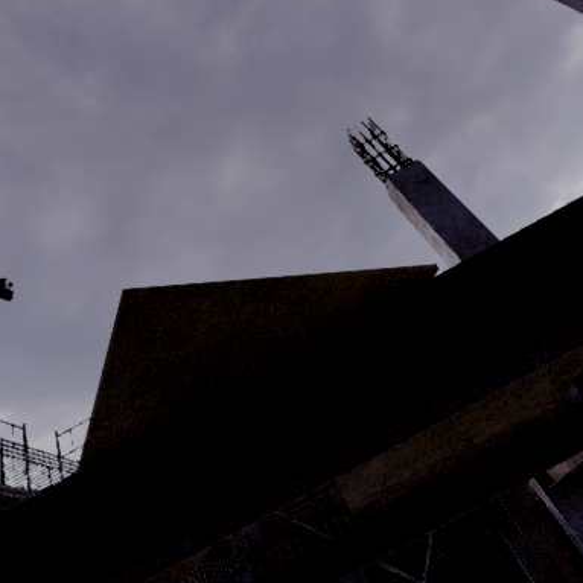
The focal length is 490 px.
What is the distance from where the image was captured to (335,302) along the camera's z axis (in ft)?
5.67

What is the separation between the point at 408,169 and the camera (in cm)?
815

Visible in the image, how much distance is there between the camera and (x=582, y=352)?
407 centimetres

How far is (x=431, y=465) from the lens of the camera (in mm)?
5178

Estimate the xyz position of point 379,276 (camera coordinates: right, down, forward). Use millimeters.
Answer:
(291, -68, 1720)

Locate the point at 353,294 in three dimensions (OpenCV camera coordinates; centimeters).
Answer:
(21, 0, 174)

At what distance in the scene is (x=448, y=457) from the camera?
524 cm

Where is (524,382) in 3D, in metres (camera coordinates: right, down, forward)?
(1.74, 0.65, 4.04)

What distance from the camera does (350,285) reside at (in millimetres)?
1683

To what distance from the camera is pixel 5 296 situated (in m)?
17.8

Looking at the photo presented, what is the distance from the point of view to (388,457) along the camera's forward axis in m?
4.08

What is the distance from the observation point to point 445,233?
295 inches
